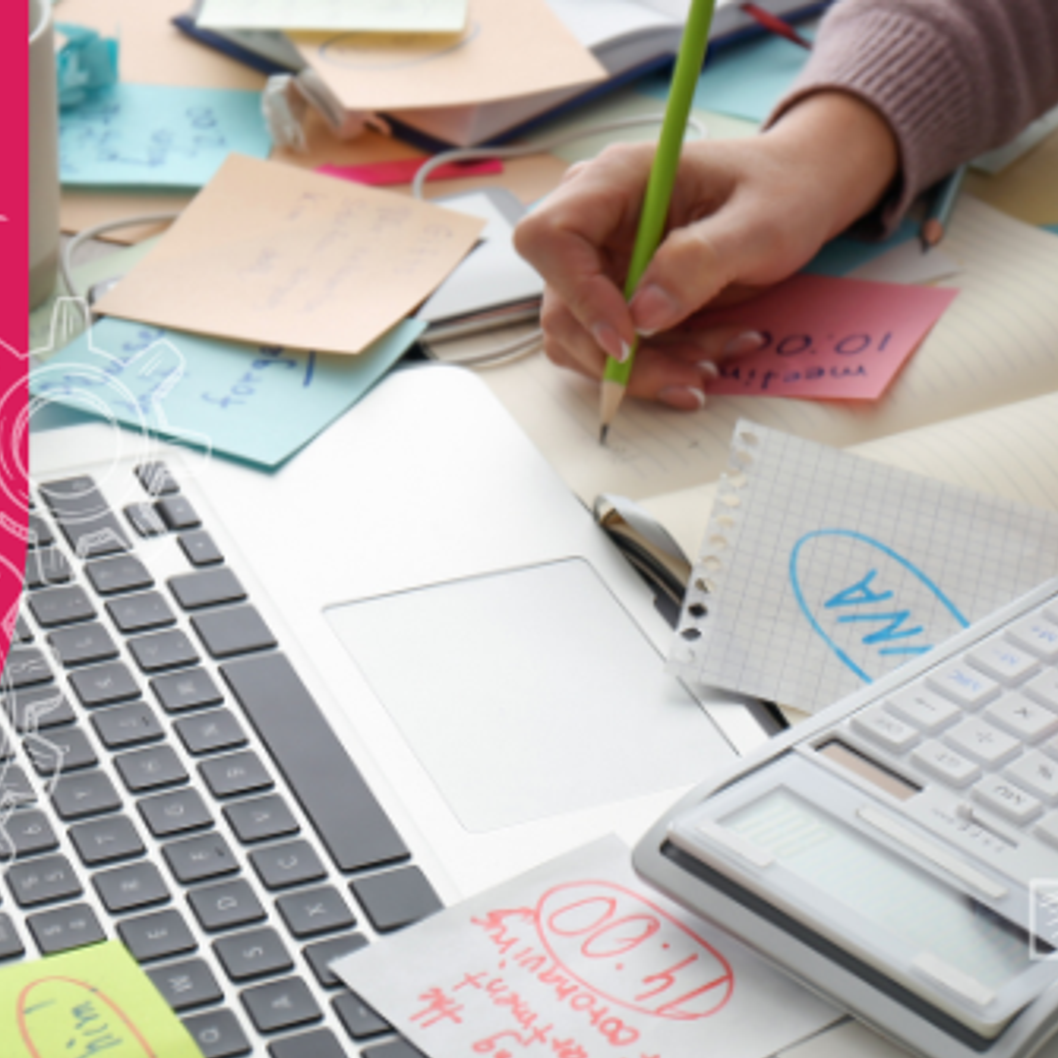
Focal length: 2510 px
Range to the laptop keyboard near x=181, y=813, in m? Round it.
0.56 m.
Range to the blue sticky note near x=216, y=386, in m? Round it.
0.70 m.
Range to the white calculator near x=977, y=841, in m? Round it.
0.53 m.
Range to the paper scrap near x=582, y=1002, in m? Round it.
0.52 m.
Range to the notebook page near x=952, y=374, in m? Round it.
0.74 m.
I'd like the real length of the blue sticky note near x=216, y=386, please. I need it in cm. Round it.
9 cm.
